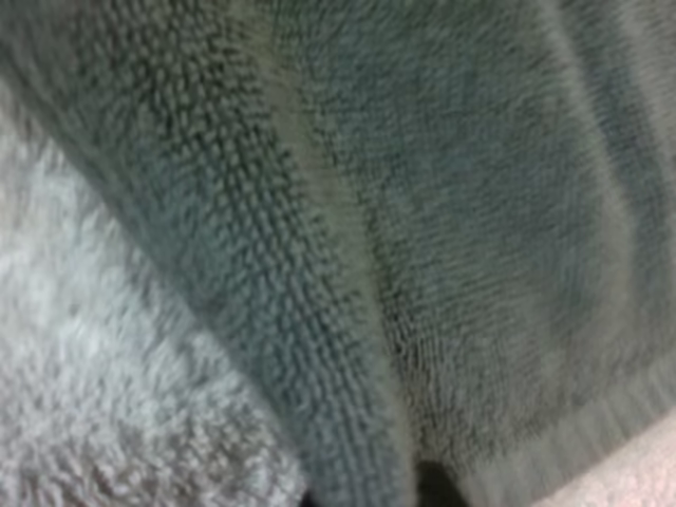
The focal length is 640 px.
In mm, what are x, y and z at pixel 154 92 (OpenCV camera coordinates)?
(-30, -27, 100)

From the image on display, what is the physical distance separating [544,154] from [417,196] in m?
0.039

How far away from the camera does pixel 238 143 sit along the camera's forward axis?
0.340 ft

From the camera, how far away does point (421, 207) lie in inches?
5.50

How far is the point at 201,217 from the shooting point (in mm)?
103

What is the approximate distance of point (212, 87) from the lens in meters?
0.102

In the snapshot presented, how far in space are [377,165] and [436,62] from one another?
29mm

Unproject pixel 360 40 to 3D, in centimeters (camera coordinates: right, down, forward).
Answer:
(0.2, -4.7, 13.6)

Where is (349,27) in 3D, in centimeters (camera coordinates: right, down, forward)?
(-0.1, -4.9, 13.4)

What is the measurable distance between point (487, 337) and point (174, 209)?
7.5cm

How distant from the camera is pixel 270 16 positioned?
12.7 cm

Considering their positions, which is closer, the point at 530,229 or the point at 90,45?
the point at 90,45

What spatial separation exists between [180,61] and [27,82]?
0.073 ft

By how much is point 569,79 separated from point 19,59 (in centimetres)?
12.4

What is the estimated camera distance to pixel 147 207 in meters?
0.102

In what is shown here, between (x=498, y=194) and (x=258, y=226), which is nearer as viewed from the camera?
(x=258, y=226)

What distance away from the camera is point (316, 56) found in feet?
0.429

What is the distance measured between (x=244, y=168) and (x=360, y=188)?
3.4 cm

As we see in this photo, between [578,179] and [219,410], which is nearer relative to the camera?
[219,410]

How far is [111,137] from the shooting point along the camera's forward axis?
9.9 cm

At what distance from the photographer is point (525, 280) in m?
0.150
